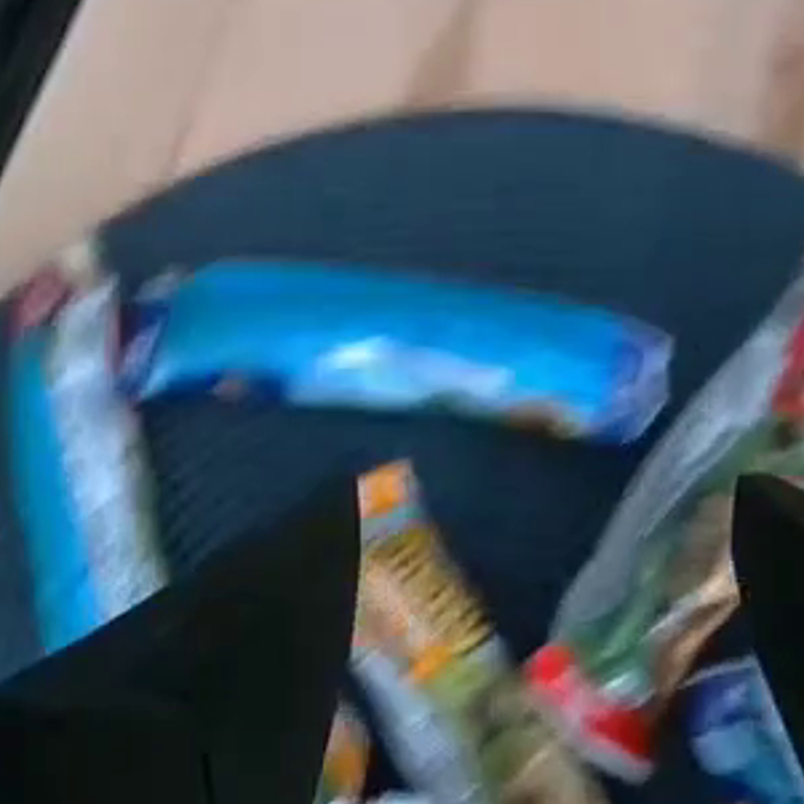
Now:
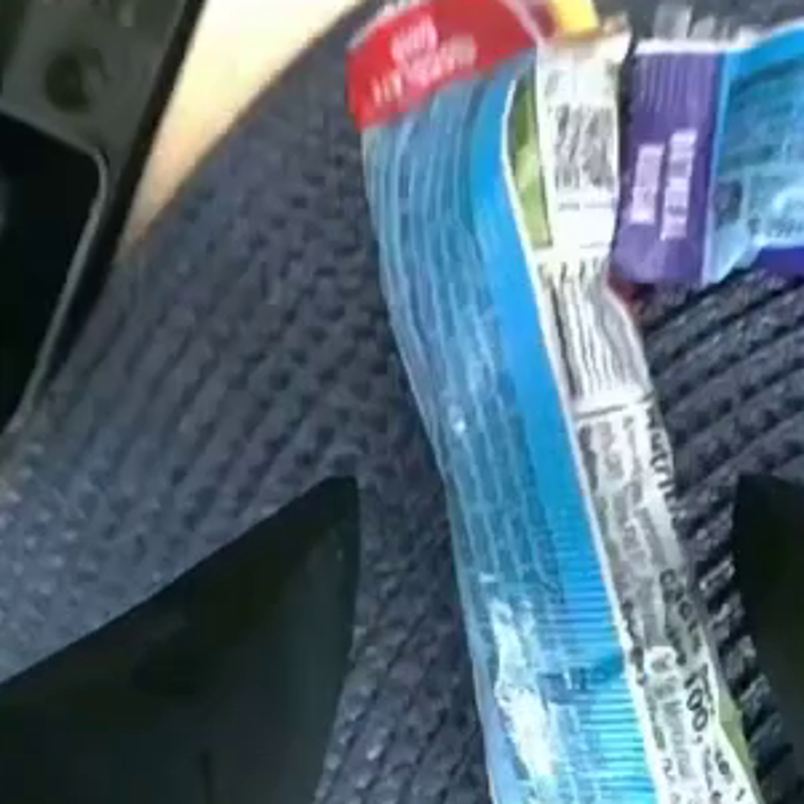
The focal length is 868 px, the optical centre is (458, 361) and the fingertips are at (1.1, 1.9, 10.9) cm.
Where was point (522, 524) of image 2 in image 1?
[52, 514]
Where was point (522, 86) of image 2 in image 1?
[66, 311]
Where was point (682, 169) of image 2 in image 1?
[148, 345]
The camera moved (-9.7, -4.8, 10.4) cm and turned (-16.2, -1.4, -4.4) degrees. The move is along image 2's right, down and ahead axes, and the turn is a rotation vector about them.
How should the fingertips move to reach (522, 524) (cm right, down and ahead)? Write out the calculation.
Same point in image 1: (52, 514)
Lens distortion: small
With the camera's turn undone = (52, 514) rotated by (16.2, 1.4, 4.4) degrees = (78, 236)
Disparity in x = 78 - 522 = -444 px
Pixels from centre = 78 - 458 = -380 px
Depth = (focal length * move right - pixels from centre * move ahead) / disparity = (868 * (-9.7) - (-380) * 10.4) / (-444) = (-8419.6 - (-3952)) / (-444) = -4467.6 / (-444) = 10.1 cm
Right of the camera = (x - centre x) * depth / focal length = (522 - 458) * 10.1 / 868 = 0.7 cm
Down from the camera = (y - centre y) * depth / focal length = (524 - 361) * 10.1 / 868 = 1.9 cm
From the fingertips = (right, down, depth) - fingertips = (0.7, 1.9, 10.1) - (1.1, 1.9, 10.9) = (-0.4, 0.0, -0.8) cm
Between the fingers? yes
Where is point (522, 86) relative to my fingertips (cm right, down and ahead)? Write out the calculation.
Same point in image 1: (66, 311)
Lens distortion: small
With the camera's turn undone = (66, 311) rotated by (16.2, 1.4, 4.4) degrees = (82, 24)
Disparity in x = 82 - 522 = -440 px
Pixels from centre = 82 - 458 = -376 px
Depth = (focal length * move right - pixels from centre * move ahead) / disparity = (868 * (-9.7) - (-376) * 10.4) / (-440) = (-8419.6 - (-3910.4)) / (-440) = -4509.2 / (-440) = 10.2 cm
Right of the camera = (x - centre x) * depth / focal length = (522 - 458) * 10.2 / 868 = 0.8 cm
Down from the camera = (y - centre y) * depth / focal length = (86 - 361) * 10.2 / 868 = -3.2 cm
From the fingertips = (right, down, depth) - fingertips = (0.8, -3.2, 10.2) - (1.1, 1.9, 10.9) = (-0.3, -5.1, -0.7) cm
Between the fingers? no
